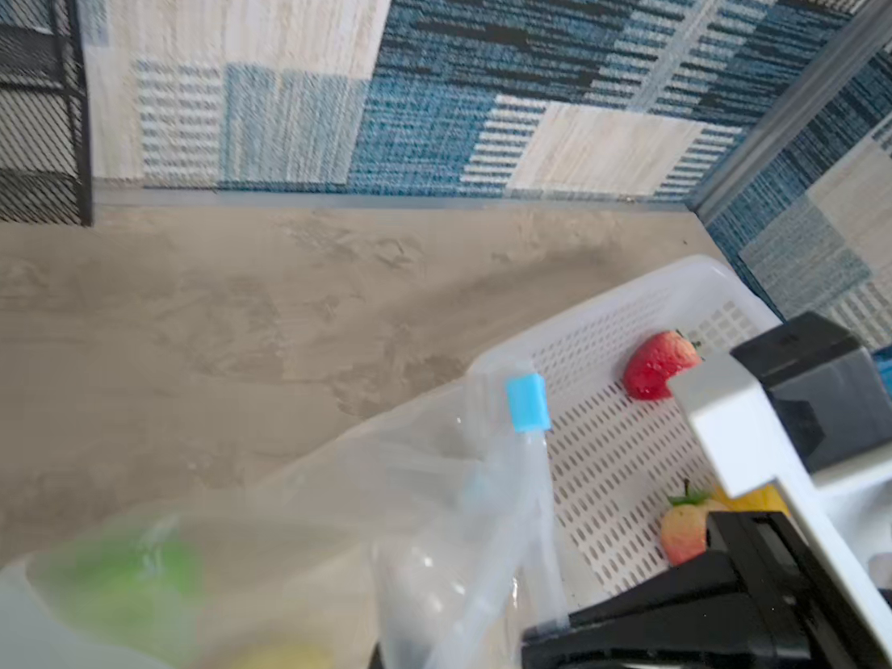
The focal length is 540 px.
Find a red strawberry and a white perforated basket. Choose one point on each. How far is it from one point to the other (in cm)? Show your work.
Red strawberry: pixel (666, 353), depth ~ 51.4 cm
White perforated basket: pixel (623, 445), depth ~ 50.4 cm
Offset across the image ~ 9.1 cm
Depth offset = 51.4 - 50.4 = 1.0 cm
Distance = sqrt(offset across the image**2 + depth offset**2) = sqrt(9.1**2 + 1.0**2) = 9.2 cm
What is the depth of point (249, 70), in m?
0.457
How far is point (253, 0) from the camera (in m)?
0.417
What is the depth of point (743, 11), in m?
0.571
